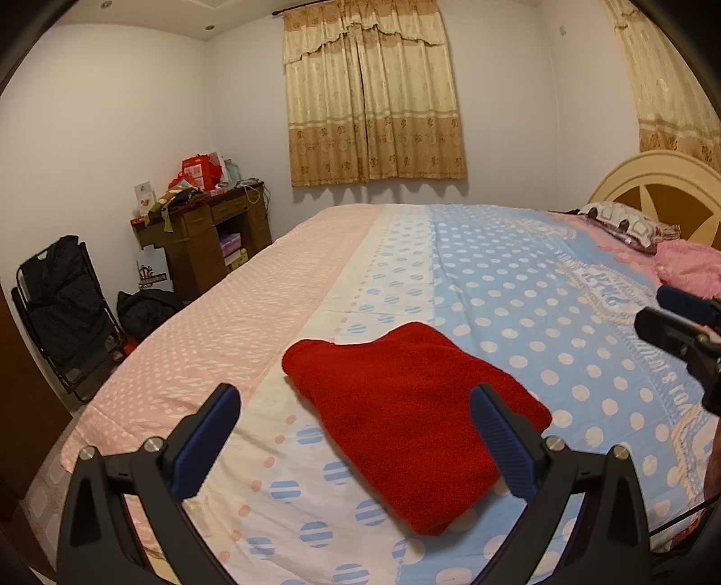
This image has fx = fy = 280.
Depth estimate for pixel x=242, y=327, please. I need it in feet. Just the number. 1.6
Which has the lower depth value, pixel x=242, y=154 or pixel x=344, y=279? pixel x=344, y=279
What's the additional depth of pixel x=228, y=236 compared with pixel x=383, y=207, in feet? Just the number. 2.1
